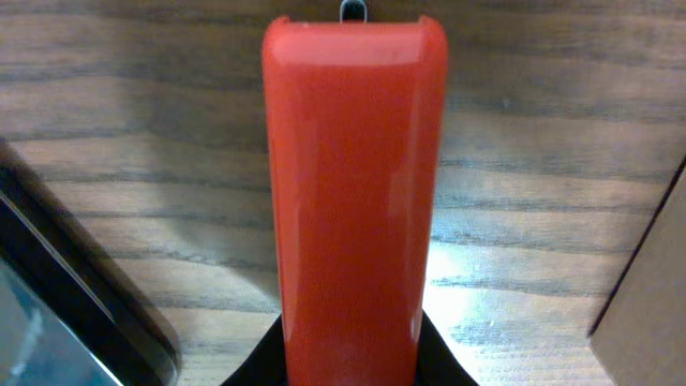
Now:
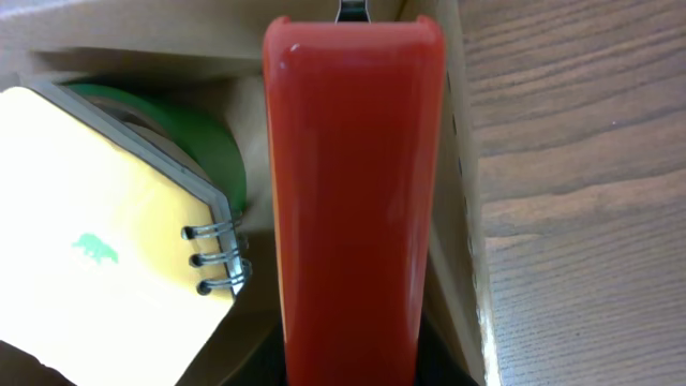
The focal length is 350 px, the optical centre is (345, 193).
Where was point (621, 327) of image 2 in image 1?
out of view
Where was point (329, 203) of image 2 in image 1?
moved
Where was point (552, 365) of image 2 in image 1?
out of view
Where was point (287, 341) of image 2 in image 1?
on the gripper
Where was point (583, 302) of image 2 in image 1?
out of view
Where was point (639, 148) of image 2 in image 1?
out of view
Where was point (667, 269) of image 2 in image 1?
out of view
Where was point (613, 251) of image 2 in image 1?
out of view
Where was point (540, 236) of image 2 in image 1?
out of view
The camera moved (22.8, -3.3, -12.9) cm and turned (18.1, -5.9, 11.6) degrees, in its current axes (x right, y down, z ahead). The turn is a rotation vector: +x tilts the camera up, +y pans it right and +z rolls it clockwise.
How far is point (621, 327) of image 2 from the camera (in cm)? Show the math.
Match in image 1: out of view, so can't triangulate
Estimated depth ≈ 19.8 cm
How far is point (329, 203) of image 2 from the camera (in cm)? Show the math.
Match in image 1: it moved, so can't triangulate
Estimated depth ≈ 5.2 cm
